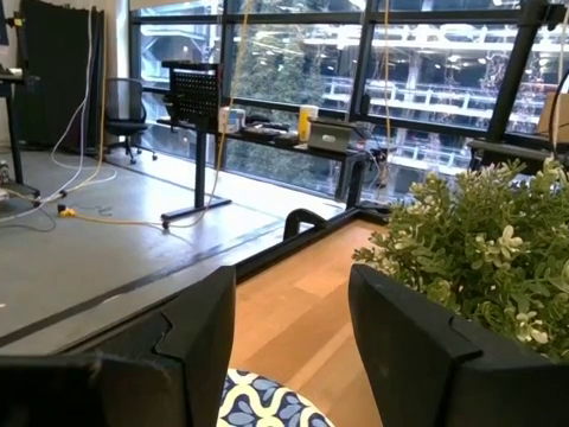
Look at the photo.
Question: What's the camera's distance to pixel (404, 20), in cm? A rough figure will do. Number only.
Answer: 293

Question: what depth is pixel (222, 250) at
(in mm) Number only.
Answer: 2410

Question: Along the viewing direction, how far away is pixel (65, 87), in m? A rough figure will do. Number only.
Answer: 3.69

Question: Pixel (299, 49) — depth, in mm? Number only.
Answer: 3301

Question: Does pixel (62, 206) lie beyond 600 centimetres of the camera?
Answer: no

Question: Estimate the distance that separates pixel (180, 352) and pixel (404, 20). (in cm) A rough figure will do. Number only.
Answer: 335

